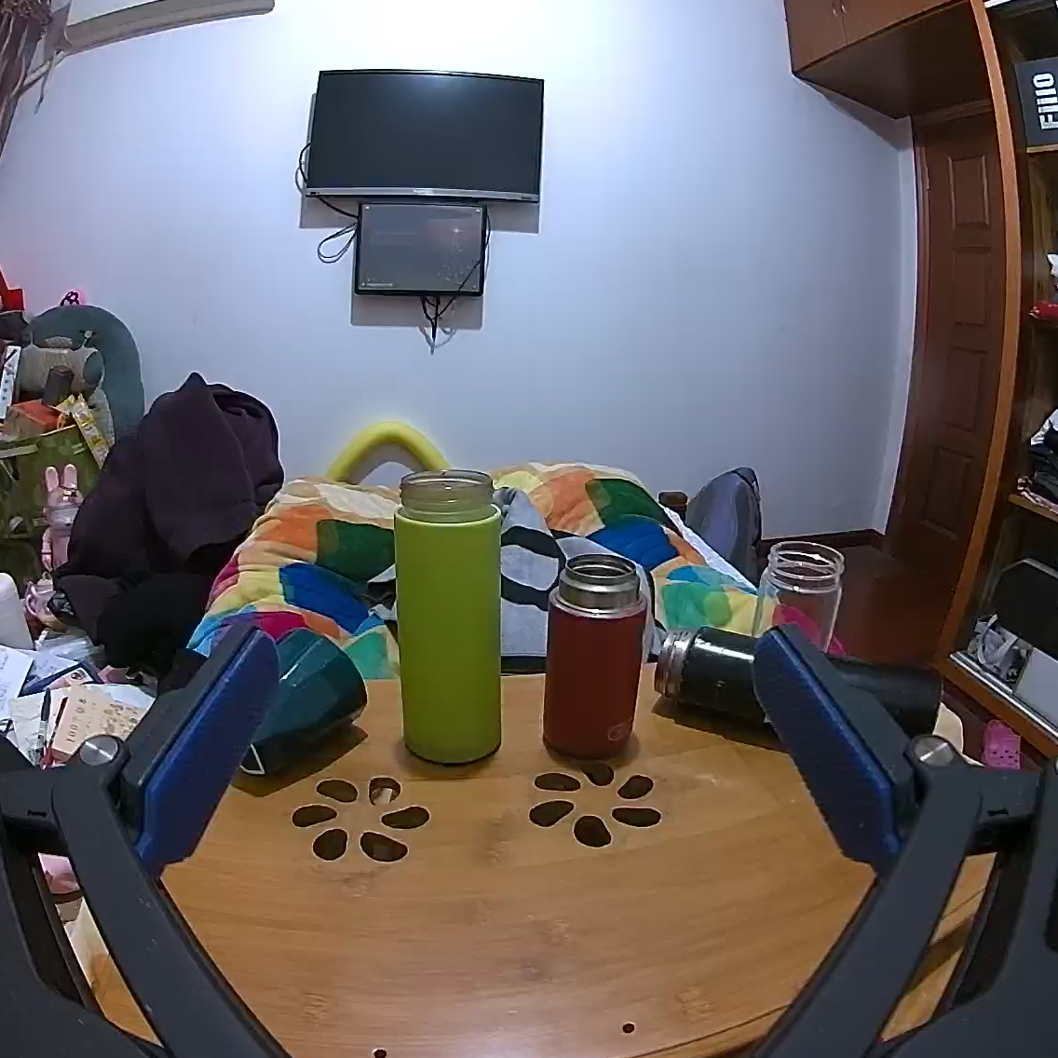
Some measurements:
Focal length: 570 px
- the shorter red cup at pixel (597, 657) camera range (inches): 12.5
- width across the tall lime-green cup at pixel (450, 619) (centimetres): 5.9
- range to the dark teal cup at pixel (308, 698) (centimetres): 30.7
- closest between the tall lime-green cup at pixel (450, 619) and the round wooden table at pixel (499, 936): round wooden table
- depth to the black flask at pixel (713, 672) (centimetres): 35.6
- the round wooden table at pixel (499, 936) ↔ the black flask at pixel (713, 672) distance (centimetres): 22.7
